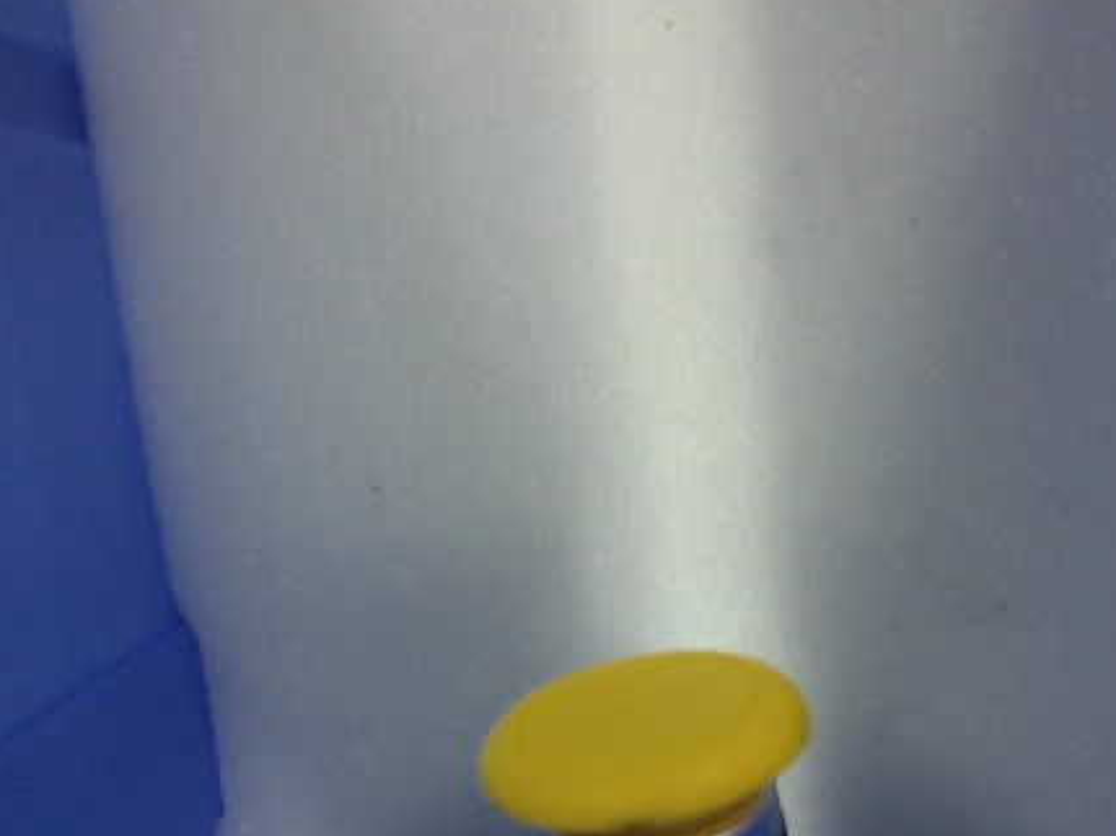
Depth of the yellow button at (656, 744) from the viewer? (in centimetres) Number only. 14.3
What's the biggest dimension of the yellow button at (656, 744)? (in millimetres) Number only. 40
